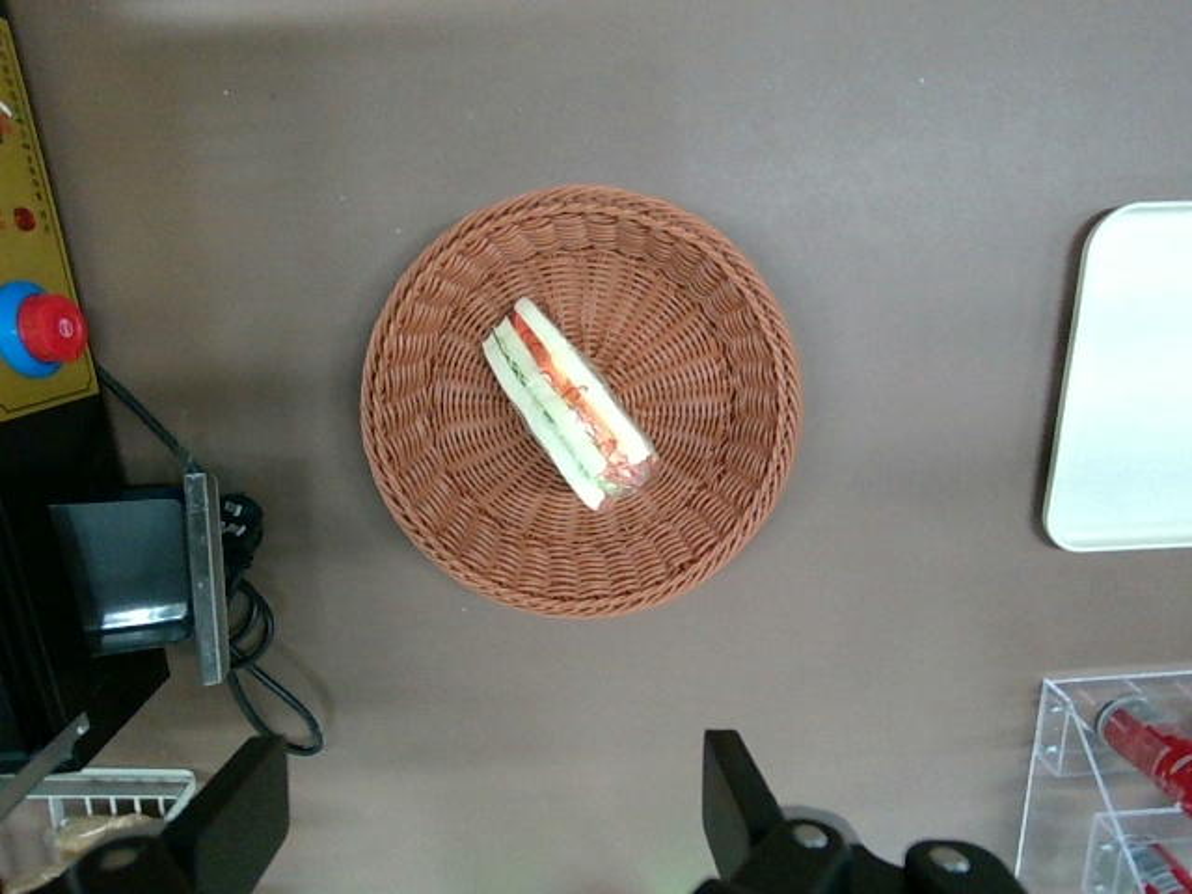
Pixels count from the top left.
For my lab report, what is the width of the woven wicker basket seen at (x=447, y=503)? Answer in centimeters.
29.1 cm, roughly.
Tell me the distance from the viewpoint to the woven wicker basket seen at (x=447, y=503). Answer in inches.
Estimated at 20.6 in.
